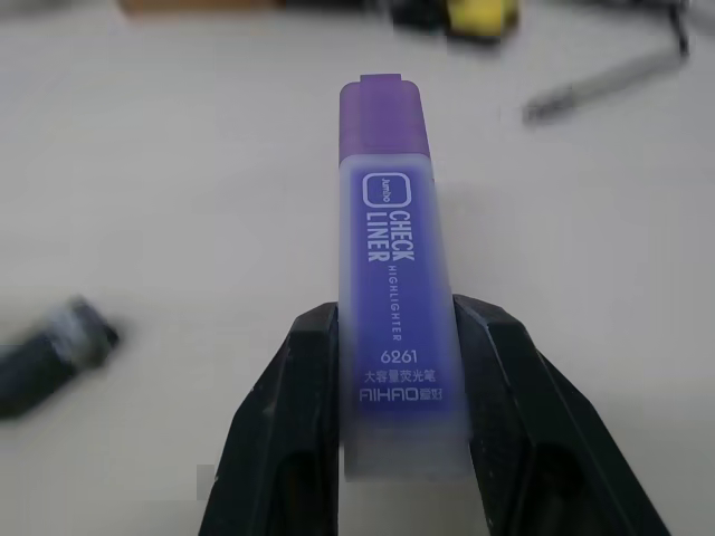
[request] Depth of the spot at (486, 379) from the viewer? [centimetres] Roughly is fine. Return JSON.
[reply] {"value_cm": 7}
[request] distance camera the spot at (470, 463)
[centimetres] Roughly is fine. Return JSON.
[reply] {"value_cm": 8}
[request] Given the spot at (556, 113) and the spot at (422, 198), return the one farther from the camera. Return JSON.
[reply] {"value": "spot at (556, 113)"}
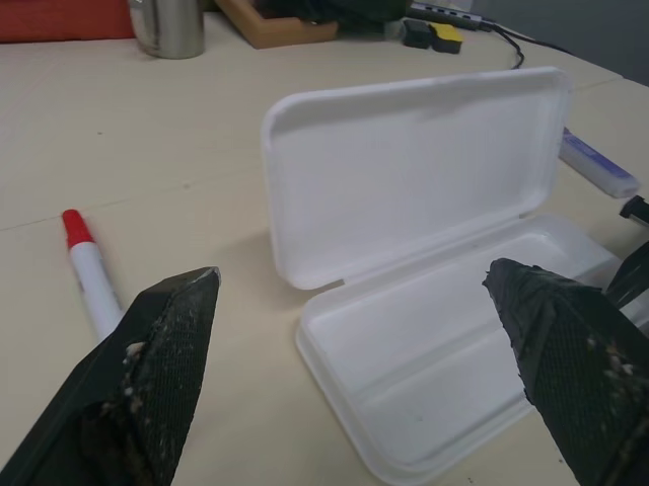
[request] Depth of the spot at (619, 469) from the viewer? [centimetres] Roughly is fine. Return JSON.
[reply] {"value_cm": 6}
[request] distance camera the spot at (276, 424)
[centimetres] Roughly is fine. Return JSON.
[reply] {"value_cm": 17}
[request] Given the spot at (340, 307) and the spot at (276, 407), return the one farther from the camera. Return JSON.
[reply] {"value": "spot at (340, 307)"}
